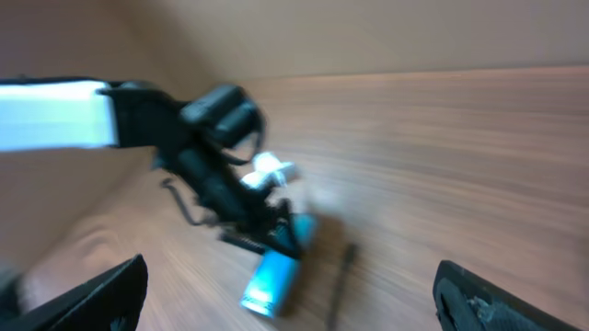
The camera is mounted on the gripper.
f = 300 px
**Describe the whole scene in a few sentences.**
A dark robot arm comes in from the left over a brownish surface, with its end close to a bright blue object, and there is a small white item beside it. A thin dark strip lies or stands near the blue object, and two dark gripper fingertips poke in at the bottom edge. The whole picture is blurry, with a plain beige-brown background.

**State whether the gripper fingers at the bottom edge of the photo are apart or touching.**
Apart

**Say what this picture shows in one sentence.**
A blurry view from a gripper's camera shows a black robot arm with a pale section reaching down to a blue object on a brownish wooden-looking surface.

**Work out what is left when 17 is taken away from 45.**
Taking 17 away from 45 leaves 28.

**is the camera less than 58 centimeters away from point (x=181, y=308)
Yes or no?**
yes

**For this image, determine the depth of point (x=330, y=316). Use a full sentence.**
In this image, the depth of point (x=330, y=316) is roughly 34.0 centimeters.

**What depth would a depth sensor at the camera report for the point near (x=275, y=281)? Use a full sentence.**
Seen from the camera, the point near (x=275, y=281) lies at a depth of 36.0 centimeters.

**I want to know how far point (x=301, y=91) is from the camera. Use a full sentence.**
The scene depth at point (x=301, y=91) is 71.8 centimeters.

